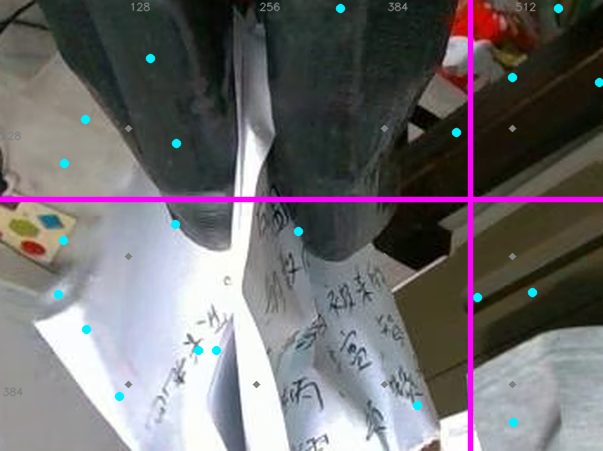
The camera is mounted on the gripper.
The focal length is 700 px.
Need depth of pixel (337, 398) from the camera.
Estimated at 100 mm.
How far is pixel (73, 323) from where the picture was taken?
83 mm from the camera.
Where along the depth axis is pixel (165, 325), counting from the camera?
About 93 mm.
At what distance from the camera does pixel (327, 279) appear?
Its depth is about 108 mm.
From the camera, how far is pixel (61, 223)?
Approximately 1390 mm.
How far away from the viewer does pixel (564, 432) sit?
Approximately 367 mm.
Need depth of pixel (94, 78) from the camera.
Looks like 65 mm.
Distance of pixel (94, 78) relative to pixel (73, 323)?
Just about 32 mm.
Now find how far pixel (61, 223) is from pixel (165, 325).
Close to 1372 mm.
